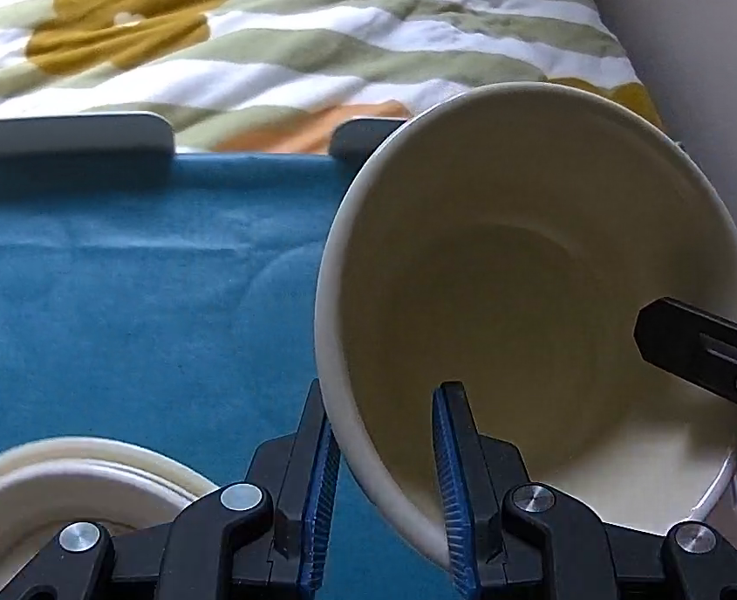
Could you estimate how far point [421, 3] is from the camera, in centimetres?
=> It's 70.7 centimetres away.
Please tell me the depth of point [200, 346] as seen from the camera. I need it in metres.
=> Around 0.271 metres.
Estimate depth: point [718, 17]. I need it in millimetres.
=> 660 millimetres, roughly.
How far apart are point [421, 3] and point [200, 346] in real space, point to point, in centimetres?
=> That's roughly 65.8 centimetres.
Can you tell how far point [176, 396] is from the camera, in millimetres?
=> I'd say 257 millimetres.
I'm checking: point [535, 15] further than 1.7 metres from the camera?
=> No.
